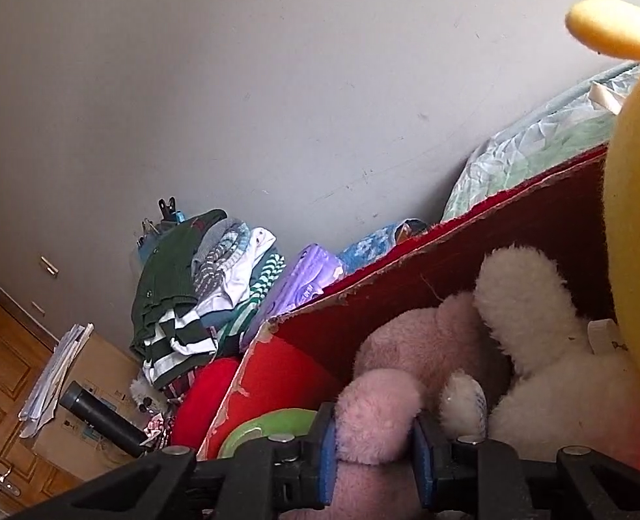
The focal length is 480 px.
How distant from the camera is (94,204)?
3.686ft

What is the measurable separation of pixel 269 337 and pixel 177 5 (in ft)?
1.93

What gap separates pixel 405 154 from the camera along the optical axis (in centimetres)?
67.1

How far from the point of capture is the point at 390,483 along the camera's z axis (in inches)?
4.54

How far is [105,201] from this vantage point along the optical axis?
42.95 inches

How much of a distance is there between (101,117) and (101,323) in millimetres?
1026

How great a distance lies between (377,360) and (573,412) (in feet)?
0.26

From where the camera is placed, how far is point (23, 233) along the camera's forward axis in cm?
148.6

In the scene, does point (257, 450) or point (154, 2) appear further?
point (154, 2)

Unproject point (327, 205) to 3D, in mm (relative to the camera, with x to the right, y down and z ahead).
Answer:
(12, -91, 805)

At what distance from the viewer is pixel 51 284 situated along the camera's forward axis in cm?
169.1

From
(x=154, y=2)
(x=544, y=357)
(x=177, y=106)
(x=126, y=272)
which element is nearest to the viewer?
(x=544, y=357)

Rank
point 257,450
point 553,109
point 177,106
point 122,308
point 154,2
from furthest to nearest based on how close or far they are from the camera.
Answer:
point 122,308 > point 177,106 > point 154,2 > point 553,109 > point 257,450

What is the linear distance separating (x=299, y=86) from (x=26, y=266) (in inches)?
61.00

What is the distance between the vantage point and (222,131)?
786 mm

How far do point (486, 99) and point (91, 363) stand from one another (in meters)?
1.06

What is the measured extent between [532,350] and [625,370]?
0.099 feet

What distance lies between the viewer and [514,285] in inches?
5.80

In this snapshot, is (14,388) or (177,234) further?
(14,388)

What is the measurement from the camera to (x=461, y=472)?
8.8 cm

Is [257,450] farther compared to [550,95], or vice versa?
[550,95]

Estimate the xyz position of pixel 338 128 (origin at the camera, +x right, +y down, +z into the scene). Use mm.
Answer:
(25, -191, 689)

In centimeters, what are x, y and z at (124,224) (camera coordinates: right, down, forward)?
(-48.1, -9.2, 112.6)
